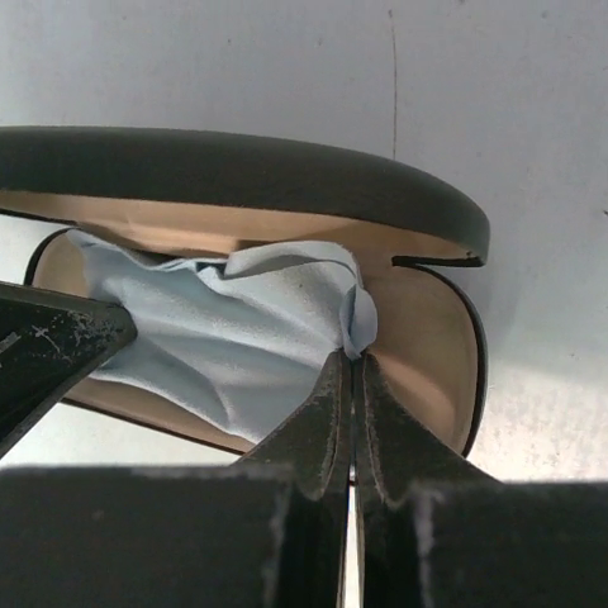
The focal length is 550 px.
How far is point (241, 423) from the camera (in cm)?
17.0
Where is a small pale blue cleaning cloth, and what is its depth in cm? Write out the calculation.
Location: (245, 317)
Edge pixels: (216, 424), (223, 258)
Span in the image = sqrt((223 - 216)^2 + (424 - 258)^2) = 166 px
True span: about 5.3 cm
Depth = focal length * true span / span in the image = 550 * 5.3 / 166 = 17.6 cm
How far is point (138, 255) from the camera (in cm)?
17.3
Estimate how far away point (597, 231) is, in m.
0.132
